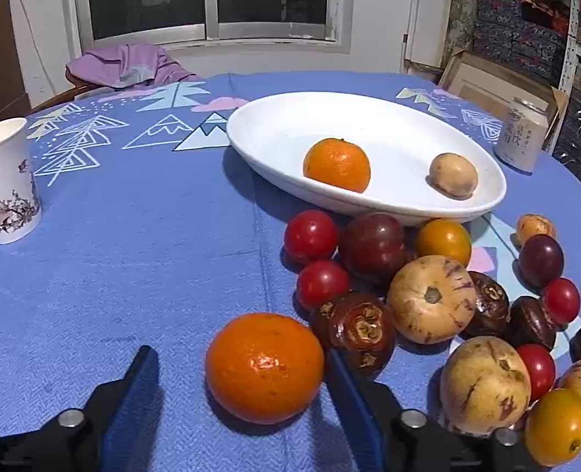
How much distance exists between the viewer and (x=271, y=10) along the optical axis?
49.28 inches

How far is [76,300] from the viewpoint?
0.529 feet

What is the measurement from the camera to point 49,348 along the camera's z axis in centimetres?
13.4

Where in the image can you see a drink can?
(520, 135)

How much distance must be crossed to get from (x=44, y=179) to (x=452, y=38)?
1784 millimetres

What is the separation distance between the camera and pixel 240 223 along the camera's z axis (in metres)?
0.225

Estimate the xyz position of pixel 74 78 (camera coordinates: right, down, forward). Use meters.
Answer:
(-0.672, -0.542, 0.850)

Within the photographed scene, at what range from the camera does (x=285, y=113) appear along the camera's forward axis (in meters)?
0.351

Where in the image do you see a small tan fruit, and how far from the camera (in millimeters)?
(453, 174), 256 millimeters

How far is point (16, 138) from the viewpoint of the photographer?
0.552 feet

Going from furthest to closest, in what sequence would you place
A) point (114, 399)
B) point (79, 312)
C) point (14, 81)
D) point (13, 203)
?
point (14, 81)
point (13, 203)
point (79, 312)
point (114, 399)

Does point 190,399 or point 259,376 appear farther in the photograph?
point 190,399

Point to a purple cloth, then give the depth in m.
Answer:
[126,62], 0.882 m

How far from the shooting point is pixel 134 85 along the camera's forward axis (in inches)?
35.79

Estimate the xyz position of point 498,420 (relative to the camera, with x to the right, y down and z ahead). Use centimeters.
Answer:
(8.7, 6.9, 10.1)

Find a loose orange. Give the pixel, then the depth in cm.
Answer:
(264, 367), 10.7 cm

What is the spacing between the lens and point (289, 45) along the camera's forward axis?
1279 mm

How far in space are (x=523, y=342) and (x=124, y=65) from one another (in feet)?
3.765

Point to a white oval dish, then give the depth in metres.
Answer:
[280, 149], 0.305 metres

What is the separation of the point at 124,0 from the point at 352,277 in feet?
4.963

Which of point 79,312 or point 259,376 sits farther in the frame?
point 79,312

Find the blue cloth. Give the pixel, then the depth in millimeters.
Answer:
(114, 264), 187 millimeters

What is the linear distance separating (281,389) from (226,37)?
4.889 feet
